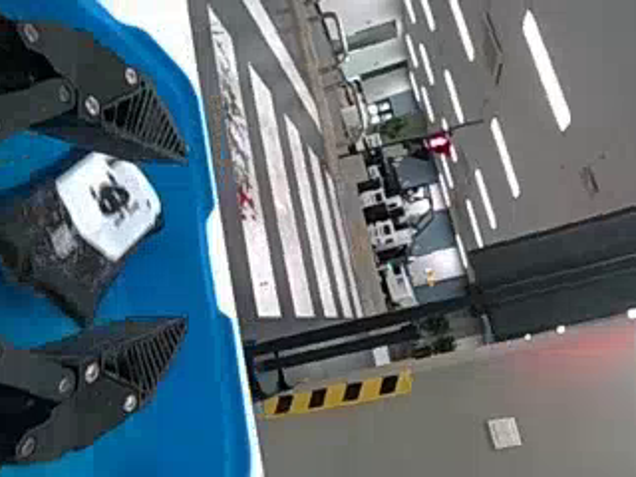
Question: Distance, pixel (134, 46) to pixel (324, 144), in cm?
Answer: about 671.3 cm

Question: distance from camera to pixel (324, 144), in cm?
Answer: about 687.5 cm

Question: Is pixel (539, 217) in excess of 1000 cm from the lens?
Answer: no

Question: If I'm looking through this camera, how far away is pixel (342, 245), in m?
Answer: about 6.165 m

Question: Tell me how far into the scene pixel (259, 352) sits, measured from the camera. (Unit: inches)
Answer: about 63.6 in

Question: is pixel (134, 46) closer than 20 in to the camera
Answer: yes

